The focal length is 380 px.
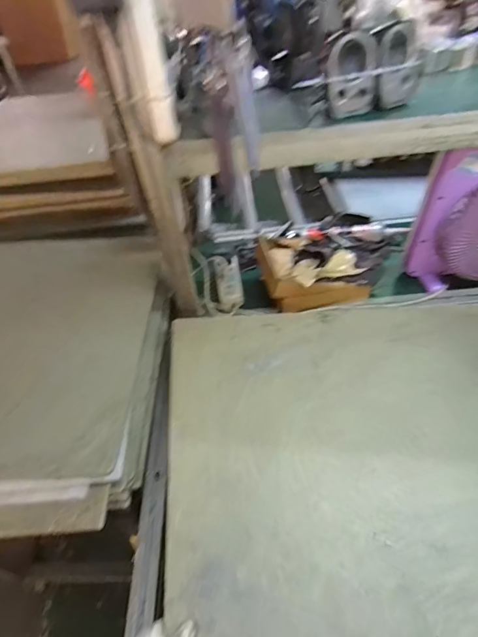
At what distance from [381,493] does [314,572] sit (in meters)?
0.152

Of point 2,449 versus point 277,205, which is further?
point 277,205

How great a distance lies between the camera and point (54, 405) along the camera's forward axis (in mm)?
635

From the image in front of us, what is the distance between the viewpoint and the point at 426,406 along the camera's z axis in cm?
65.7

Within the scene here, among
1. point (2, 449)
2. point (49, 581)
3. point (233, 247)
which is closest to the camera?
point (2, 449)

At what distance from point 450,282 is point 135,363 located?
758 millimetres

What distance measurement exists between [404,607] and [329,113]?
72.5 cm

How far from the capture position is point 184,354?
73.8 centimetres

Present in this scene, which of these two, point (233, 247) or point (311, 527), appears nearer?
point (311, 527)

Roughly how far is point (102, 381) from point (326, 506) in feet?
1.356

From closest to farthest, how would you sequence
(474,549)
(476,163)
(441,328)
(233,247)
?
(474,549)
(476,163)
(441,328)
(233,247)

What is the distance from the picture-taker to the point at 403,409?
2.160ft

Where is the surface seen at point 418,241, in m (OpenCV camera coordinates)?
(0.399, -0.171, 0.846)

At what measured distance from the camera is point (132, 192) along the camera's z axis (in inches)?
25.43

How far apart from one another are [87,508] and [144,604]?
0.169 metres

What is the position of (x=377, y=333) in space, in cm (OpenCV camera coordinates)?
(28.7, 3.0, 78.6)

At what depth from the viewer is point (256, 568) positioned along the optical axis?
1.615ft

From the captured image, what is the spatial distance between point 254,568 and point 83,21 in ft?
2.383

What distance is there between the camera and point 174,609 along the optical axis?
1.498ft

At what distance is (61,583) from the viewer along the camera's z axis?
1177 mm

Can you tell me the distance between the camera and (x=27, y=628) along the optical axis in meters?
1.123

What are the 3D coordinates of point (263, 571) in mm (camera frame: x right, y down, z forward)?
(32, 327, 491)

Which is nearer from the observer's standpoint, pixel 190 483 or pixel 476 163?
pixel 190 483
